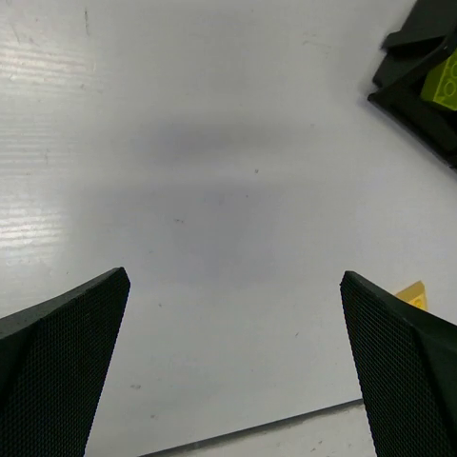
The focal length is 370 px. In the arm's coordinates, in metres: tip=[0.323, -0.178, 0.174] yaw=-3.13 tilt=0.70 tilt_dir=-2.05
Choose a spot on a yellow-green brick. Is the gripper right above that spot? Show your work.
Yellow-green brick: pixel (447, 80)
Spot straight below the gripper: (167, 200)
Offset right in the image ≈ 0.249 m
Offset up in the image ≈ 0.098 m
Image right, in the arm's axes = (cos(yaw), sin(yaw)) = (cos(-3.13), sin(-3.13)) = (-1.000, -0.012)
Image up, in the arm's axes = (-sin(yaw), cos(yaw)) = (0.012, -1.000)
Move = offset right × image right + offset up × image up = 0.249 × (-1.000, -0.012) + 0.098 × (0.012, -1.000) = (-0.248, -0.101) m
Target = tip + move = (0.323, -0.178) + (-0.248, -0.101) = (0.075, -0.279) m
Distance to move = √((-0.248)² + (-0.101)²) = 0.268 m
Lined up (within 0.02 m)? 0.268 ≥ 0.02, so no
